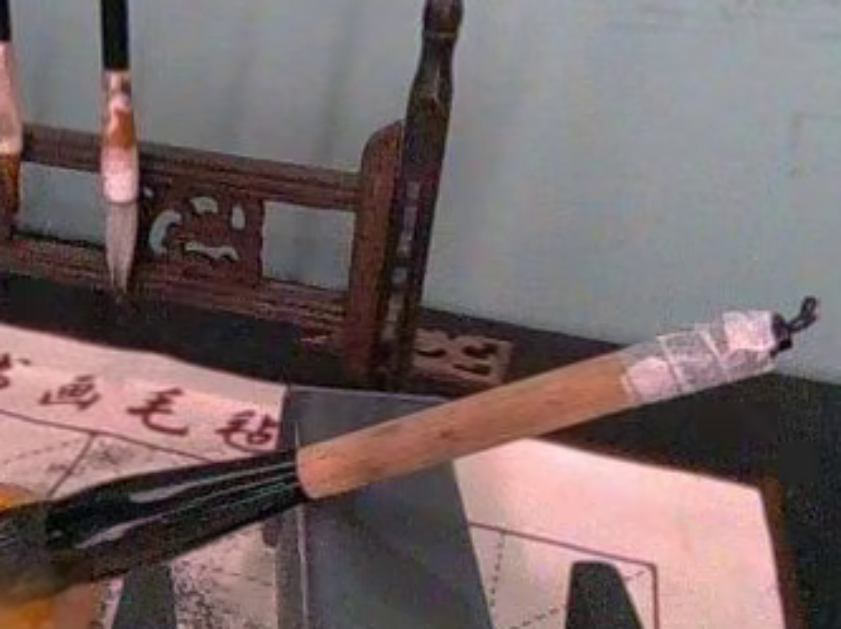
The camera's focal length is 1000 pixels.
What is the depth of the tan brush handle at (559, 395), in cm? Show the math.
Physical size ≈ 11.7 cm
Edge pixels: (299, 470), (792, 330)
Size in pixels = sqrt((792 - 299)^2 + (470 - 330)^2) = 512 px
Distance = focal length * physical size / size in pixels = 1000 * 11.7 / 512 = 22.9 cm
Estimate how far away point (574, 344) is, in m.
0.452
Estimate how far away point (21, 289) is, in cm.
44.8
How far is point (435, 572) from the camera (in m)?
0.239
